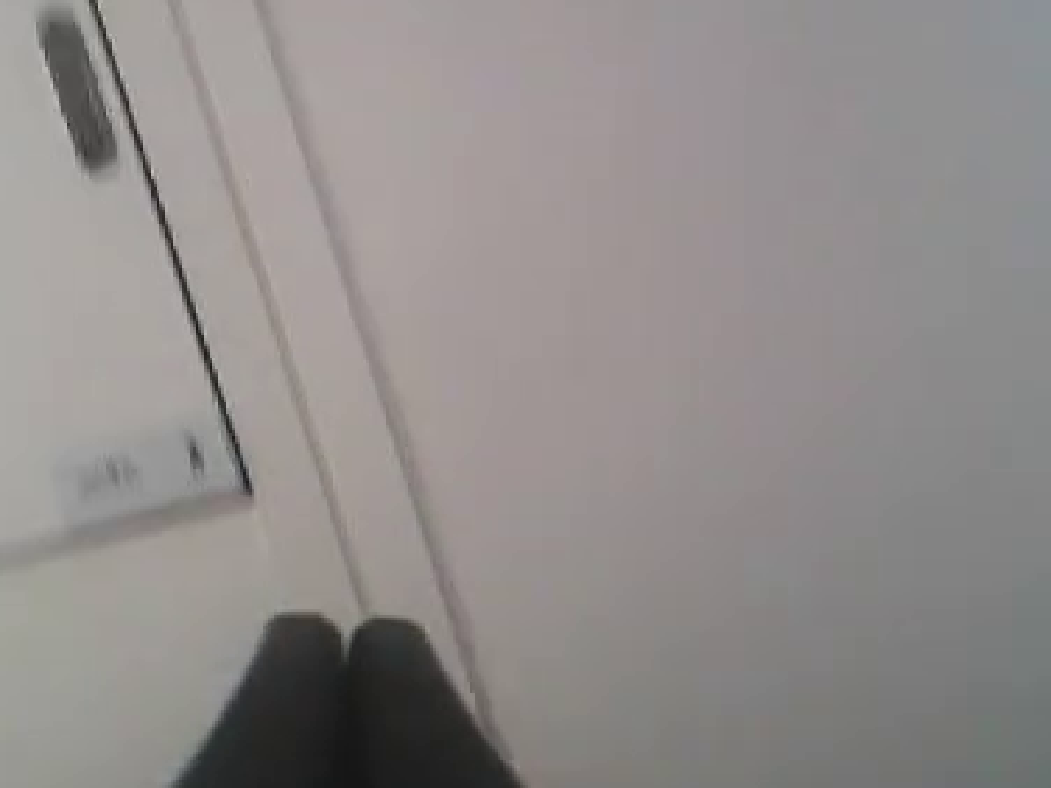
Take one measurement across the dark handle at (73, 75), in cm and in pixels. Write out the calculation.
Real span: about 11.0 cm
Opposite edges: (53, 10), (103, 170)
Span in the image = sqrt((103 - 53)^2 + (170 - 10)^2) = 168 px
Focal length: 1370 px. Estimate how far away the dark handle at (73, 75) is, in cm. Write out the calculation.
Depth = focal length * real span / span in the image = 1370 * 11.0 / 168 = 89.7 cm
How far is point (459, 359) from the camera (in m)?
0.932
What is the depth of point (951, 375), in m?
0.910
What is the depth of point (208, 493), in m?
0.934
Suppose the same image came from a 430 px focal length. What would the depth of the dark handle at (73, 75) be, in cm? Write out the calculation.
Depth = focal length * real span / span in the image = 430 * 11.0 / 168 = 28.2 cm
